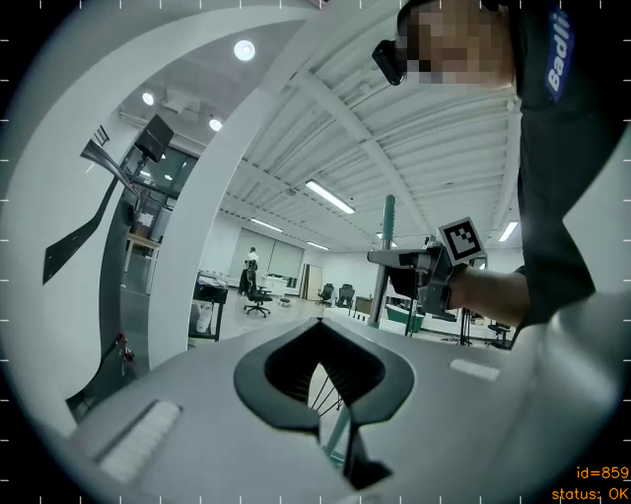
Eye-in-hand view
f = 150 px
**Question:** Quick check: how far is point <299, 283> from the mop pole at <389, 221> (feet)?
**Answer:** ~18.8 ft

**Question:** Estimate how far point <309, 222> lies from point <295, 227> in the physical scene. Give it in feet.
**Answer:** ~2.0 ft

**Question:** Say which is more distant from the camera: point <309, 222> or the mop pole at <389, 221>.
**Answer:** point <309, 222>

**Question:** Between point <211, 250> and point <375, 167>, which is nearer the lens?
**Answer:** point <375, 167>

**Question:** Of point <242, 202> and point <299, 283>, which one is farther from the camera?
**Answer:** point <299, 283>

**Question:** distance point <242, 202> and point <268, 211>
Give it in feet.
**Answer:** ~2.8 ft

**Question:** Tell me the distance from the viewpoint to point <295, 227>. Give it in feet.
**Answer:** ~17.0 ft

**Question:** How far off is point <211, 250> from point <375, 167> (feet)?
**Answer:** ~18.6 ft

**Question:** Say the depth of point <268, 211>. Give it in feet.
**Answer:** ~14.9 ft

